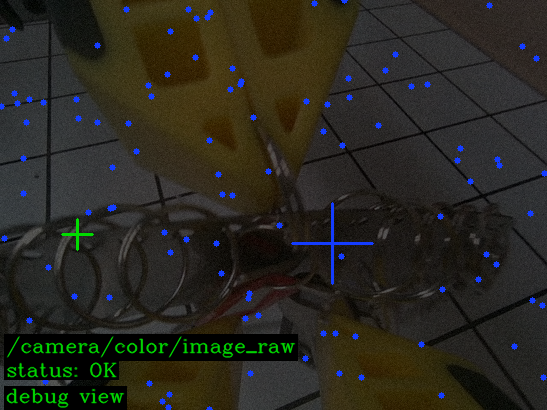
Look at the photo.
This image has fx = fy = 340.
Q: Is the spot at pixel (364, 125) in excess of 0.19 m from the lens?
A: yes
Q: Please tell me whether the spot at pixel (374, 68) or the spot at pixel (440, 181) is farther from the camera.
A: the spot at pixel (374, 68)
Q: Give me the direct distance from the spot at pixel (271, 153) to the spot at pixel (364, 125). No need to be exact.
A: around 0.37 m
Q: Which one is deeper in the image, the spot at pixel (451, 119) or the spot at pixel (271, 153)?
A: the spot at pixel (451, 119)
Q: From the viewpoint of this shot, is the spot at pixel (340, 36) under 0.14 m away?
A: yes
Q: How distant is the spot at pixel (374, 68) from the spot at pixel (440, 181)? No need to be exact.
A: around 0.21 m
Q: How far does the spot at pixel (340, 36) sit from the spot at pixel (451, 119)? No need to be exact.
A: around 0.41 m
